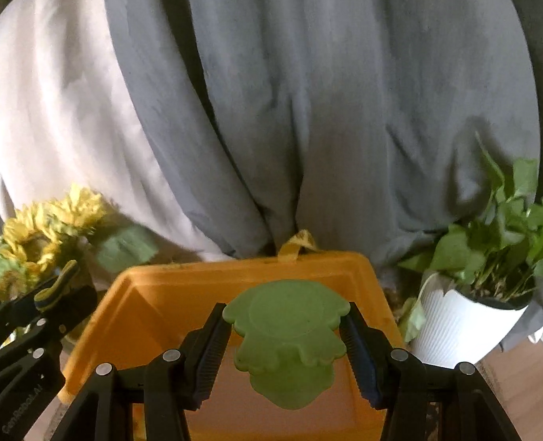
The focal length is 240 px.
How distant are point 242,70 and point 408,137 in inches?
8.73

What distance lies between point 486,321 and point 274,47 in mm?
349

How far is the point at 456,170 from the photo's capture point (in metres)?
0.241

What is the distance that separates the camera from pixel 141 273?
26.4cm

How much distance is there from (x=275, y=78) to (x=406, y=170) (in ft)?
0.703

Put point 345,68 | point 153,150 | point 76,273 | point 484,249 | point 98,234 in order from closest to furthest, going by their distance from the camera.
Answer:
point 484,249 < point 345,68 < point 76,273 < point 98,234 < point 153,150

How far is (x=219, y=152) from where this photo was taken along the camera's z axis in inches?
10.34

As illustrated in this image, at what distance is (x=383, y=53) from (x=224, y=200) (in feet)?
0.917

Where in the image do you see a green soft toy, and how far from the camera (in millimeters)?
[287,341], 84 millimeters

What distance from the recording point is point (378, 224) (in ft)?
0.939

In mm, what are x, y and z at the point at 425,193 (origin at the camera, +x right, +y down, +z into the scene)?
(217, -43, 297)

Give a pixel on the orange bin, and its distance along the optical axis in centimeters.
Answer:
[162,288], 26.4 centimeters

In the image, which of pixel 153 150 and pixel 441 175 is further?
pixel 153 150

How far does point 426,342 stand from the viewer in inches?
8.28

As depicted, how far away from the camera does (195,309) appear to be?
27.5 centimetres

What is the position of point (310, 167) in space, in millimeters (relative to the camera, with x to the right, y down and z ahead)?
(39, -55, 244)

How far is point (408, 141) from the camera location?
10.93 inches

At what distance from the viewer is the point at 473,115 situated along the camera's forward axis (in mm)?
175

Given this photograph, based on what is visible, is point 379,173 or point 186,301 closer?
point 379,173
